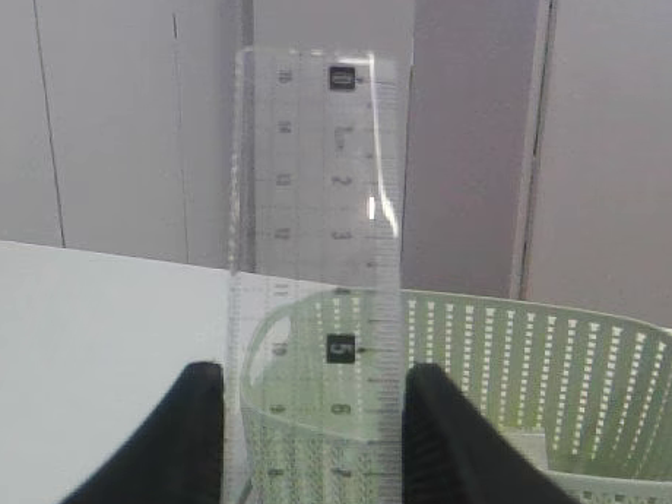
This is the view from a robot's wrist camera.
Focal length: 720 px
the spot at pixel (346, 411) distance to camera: 11.8 centimetres
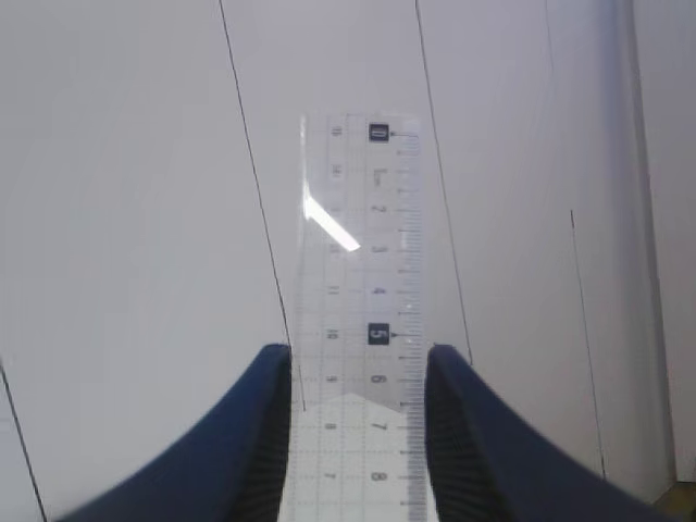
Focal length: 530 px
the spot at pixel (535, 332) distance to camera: 128.5 centimetres
